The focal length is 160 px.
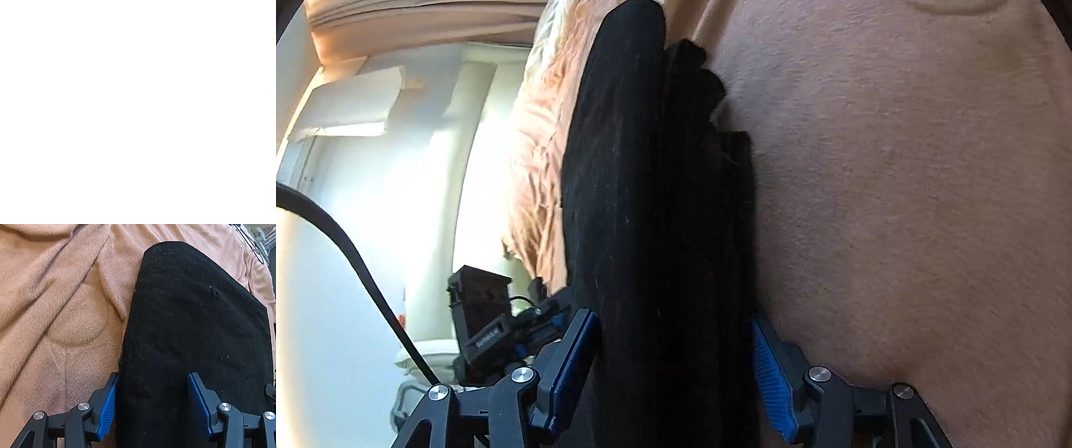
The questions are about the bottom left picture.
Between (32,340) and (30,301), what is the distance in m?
0.03

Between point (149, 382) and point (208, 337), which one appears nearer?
point (149, 382)

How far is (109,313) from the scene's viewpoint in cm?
12.5

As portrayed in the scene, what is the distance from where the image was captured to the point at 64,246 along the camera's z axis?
0.11 metres

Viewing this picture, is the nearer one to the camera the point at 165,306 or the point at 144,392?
the point at 144,392

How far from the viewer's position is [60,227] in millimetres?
104

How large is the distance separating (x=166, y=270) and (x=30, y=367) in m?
0.13

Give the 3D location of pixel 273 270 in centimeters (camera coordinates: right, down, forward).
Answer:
(134.2, -66.2, 105.4)

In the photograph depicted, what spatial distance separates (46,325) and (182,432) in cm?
12.5

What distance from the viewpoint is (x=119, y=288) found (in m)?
0.13

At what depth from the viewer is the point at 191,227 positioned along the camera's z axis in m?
0.23

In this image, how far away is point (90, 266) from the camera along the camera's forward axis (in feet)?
0.40

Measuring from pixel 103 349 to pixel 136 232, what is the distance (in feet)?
0.46

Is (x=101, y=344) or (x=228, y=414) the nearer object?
(x=228, y=414)

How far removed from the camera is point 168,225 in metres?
0.19

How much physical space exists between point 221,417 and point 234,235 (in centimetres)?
50.1

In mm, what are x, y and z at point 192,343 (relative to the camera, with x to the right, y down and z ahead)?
(45, 6, 124)

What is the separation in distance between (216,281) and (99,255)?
0.12m

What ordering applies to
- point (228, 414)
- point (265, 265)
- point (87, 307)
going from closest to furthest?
point (228, 414) → point (87, 307) → point (265, 265)

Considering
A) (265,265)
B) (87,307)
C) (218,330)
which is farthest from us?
(265,265)

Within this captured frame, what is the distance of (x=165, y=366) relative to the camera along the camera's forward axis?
0.365 feet

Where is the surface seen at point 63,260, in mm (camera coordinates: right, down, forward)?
(-62, -61, 110)

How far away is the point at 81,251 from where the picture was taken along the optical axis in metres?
0.12
